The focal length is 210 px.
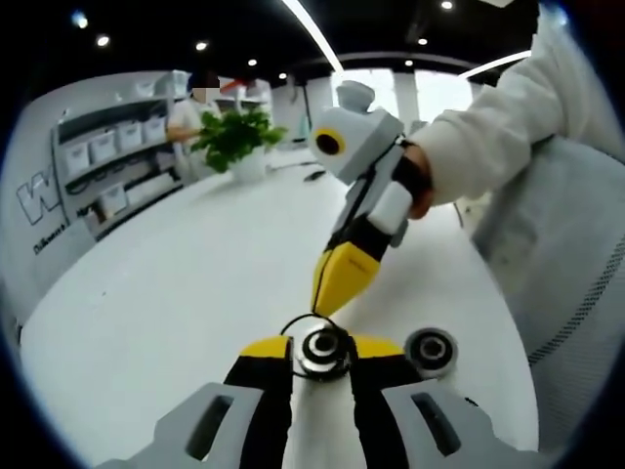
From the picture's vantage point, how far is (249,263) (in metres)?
0.266

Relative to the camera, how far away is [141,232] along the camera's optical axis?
0.476 metres

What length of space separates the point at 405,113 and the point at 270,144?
4.917m

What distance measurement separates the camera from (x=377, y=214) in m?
0.123

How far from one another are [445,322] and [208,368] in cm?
20.7

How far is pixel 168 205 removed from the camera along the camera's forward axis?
0.704 m

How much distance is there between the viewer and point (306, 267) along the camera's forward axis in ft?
0.805

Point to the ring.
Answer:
(293, 321)

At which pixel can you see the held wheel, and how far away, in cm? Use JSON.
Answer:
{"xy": [324, 352], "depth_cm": 12.6}

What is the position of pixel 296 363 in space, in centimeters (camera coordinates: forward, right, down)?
(13.8, -1.6, 9.5)

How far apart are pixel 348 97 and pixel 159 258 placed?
1.297 ft

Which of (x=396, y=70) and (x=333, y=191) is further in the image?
(x=396, y=70)

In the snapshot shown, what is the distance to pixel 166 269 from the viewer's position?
0.905ft

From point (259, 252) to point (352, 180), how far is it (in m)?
0.167

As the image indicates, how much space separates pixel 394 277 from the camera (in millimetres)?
208

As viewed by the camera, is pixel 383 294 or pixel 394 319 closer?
pixel 394 319

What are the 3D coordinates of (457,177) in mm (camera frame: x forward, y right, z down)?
(157, 132, -58)

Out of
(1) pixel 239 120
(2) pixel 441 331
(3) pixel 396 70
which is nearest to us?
(2) pixel 441 331

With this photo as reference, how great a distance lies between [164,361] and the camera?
0.133 metres
